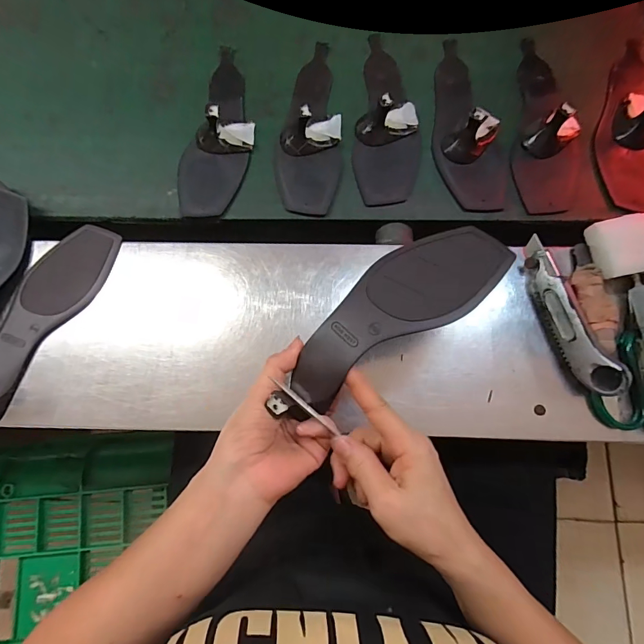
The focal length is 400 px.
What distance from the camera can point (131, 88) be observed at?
1.671 ft

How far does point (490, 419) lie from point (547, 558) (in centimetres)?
20.7

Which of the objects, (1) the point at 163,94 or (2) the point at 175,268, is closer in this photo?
(2) the point at 175,268

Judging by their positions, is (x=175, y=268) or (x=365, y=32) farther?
(x=365, y=32)

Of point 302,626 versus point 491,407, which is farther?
point 491,407

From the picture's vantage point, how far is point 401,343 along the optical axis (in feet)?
1.310

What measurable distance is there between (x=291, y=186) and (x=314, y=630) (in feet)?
1.351

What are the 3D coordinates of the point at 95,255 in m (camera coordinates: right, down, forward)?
(-0.243, -0.072, 0.425)

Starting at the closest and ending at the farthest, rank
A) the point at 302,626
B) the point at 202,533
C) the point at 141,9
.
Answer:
the point at 302,626 → the point at 202,533 → the point at 141,9

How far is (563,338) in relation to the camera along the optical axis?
37.9cm

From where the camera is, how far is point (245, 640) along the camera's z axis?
8.22 inches

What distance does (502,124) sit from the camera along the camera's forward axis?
0.470 metres

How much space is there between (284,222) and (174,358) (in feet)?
0.627

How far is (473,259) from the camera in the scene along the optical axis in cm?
30.7

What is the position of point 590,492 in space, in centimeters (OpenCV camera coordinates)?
(81.0, 51.5, 119.2)

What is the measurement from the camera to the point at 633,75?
48.4 cm

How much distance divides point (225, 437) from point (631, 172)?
52.0 cm

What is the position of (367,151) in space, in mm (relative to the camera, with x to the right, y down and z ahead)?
(55, -203, 470)

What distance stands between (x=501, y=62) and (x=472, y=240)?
0.330 metres

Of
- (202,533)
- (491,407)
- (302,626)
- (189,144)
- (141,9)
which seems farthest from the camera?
(141,9)

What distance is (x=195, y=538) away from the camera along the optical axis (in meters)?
0.273

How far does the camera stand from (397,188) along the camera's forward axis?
460 mm

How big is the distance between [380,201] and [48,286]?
0.375 meters
